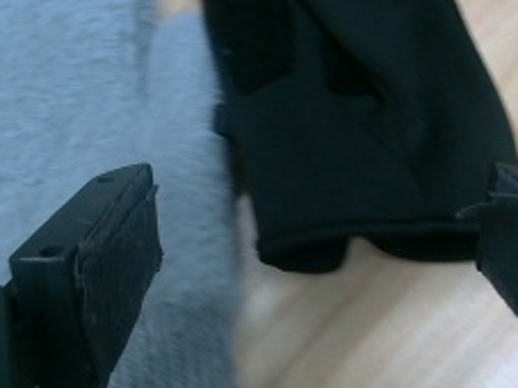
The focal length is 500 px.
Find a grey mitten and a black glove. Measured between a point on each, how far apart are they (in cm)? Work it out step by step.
Grey mitten: at (58, 92), depth ≈ 16.8 cm
Black glove: at (363, 122), depth ≈ 15.1 cm
Offset in the image plane ≈ 10.2 cm
Depth offset = 16.8 - 15.1 = 1.7 cm
Distance = sqrt(offset in the image plane^2 + depth offset^2) = sqrt(10.2^2 + 1.7^2) = 10.3 cm
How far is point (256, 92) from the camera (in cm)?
15.3
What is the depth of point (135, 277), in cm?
9.4
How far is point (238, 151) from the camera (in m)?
0.153
